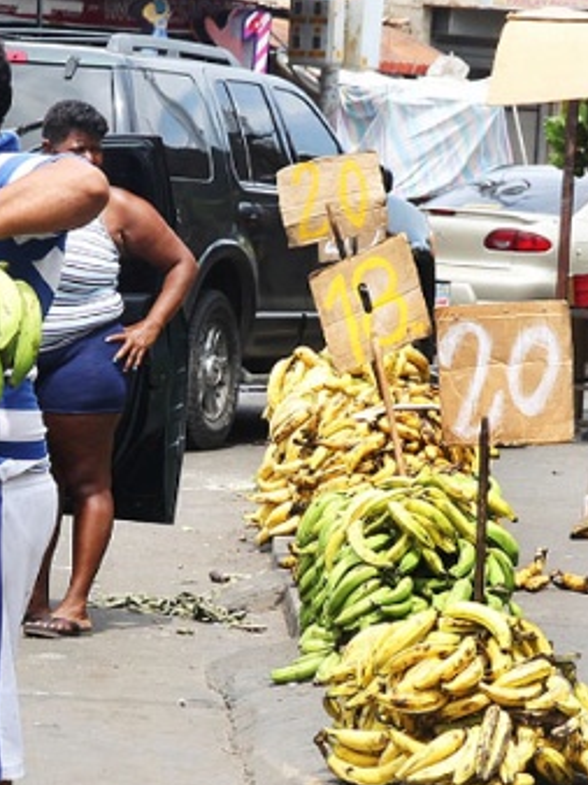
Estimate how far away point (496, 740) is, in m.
7.831
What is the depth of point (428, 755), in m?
7.949
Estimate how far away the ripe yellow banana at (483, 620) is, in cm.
841.0
